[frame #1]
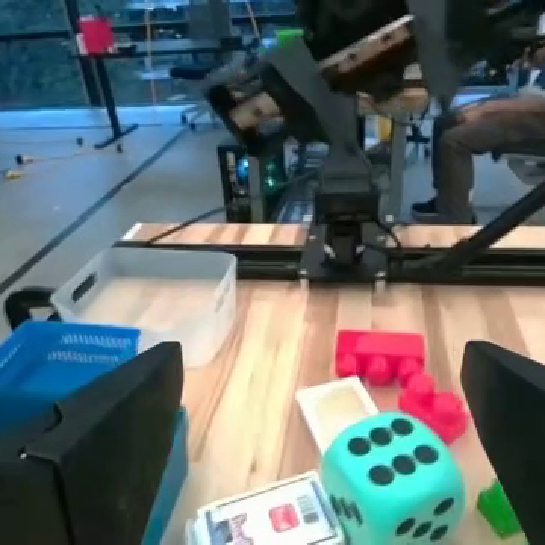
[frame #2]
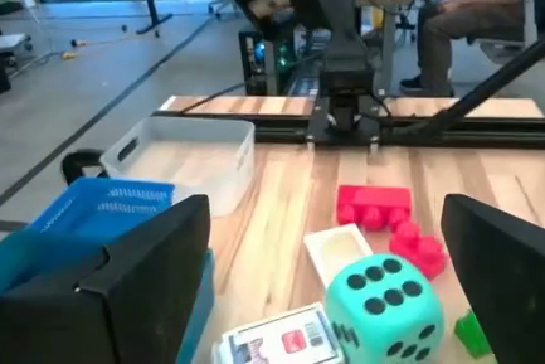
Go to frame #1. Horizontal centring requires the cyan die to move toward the left.
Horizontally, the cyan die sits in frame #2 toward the right.
